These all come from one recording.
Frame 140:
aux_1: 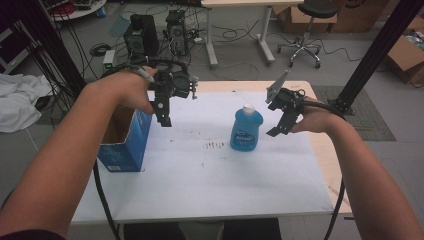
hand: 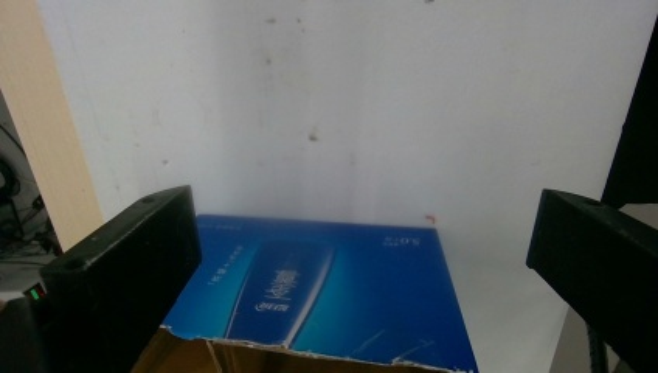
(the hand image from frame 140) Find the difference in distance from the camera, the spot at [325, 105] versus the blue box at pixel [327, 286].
5 cm
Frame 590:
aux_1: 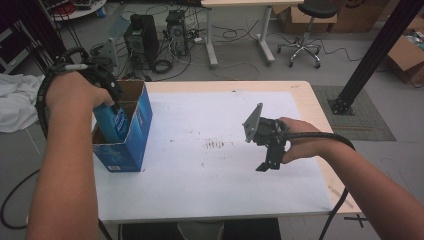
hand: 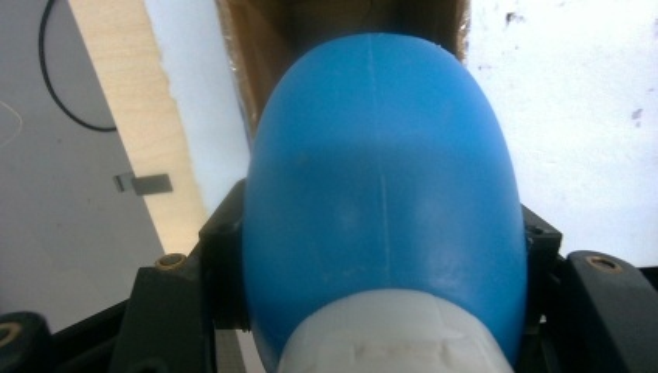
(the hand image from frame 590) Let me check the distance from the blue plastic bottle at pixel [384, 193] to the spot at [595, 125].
33 cm
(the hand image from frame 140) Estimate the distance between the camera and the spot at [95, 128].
33 cm
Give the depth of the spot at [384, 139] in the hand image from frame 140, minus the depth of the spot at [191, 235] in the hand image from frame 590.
-8 cm
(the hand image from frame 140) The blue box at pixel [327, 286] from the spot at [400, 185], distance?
12 cm
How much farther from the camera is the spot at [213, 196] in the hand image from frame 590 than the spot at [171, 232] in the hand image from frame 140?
27 cm
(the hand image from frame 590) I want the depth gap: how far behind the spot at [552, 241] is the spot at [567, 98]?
21 cm
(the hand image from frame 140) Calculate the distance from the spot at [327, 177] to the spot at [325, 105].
7 cm
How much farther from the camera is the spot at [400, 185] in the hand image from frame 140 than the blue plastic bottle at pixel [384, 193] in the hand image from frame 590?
25 cm
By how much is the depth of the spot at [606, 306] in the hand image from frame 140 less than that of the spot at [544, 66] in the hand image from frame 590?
21 cm
